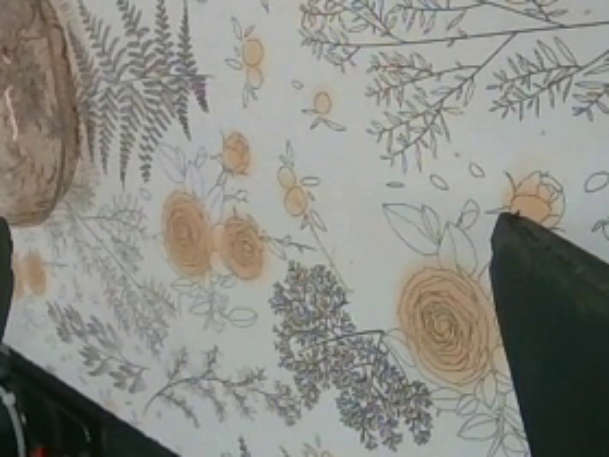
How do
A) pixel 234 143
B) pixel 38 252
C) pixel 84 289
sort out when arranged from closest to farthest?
pixel 234 143, pixel 84 289, pixel 38 252

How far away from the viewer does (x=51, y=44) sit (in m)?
0.449

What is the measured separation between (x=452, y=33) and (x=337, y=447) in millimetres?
167

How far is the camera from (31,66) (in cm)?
47.9

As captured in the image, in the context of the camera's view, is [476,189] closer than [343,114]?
Yes

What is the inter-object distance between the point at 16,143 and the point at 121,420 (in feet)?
0.575

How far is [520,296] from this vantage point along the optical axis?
135 mm

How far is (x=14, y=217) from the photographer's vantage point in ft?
1.623

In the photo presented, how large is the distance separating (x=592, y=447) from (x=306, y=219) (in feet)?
0.736

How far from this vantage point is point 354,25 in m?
0.291

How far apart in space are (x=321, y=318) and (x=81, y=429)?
0.232m

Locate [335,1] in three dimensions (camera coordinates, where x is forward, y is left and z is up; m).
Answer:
(0.296, -0.011, 0.080)

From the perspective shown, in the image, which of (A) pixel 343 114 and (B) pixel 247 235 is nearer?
(A) pixel 343 114

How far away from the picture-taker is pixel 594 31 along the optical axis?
0.749 ft

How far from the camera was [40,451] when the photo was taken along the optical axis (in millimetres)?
547

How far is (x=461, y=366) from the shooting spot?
0.942ft

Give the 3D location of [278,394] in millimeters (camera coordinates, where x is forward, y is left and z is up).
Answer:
(364, 11, -67)

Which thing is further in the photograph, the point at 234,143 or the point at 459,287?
the point at 234,143

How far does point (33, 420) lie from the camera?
54.9 centimetres

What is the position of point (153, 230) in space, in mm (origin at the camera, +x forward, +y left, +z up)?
(414, 73, -1)

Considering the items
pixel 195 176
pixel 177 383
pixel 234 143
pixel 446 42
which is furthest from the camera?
pixel 177 383

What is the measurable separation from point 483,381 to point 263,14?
155mm

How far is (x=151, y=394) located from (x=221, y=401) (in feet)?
0.204
